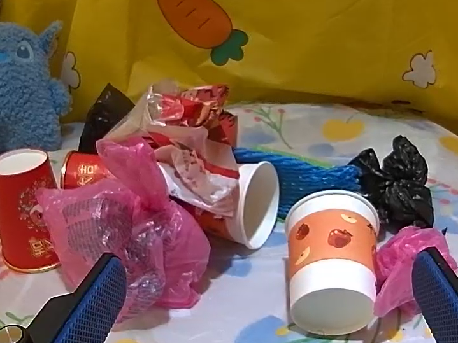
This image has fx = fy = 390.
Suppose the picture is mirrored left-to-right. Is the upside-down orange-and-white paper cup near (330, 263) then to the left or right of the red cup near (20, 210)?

left

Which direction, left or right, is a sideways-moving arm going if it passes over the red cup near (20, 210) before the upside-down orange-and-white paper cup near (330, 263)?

right

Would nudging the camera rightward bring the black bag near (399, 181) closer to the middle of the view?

yes

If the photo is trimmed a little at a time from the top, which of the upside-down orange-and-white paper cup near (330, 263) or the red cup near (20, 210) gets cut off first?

the red cup

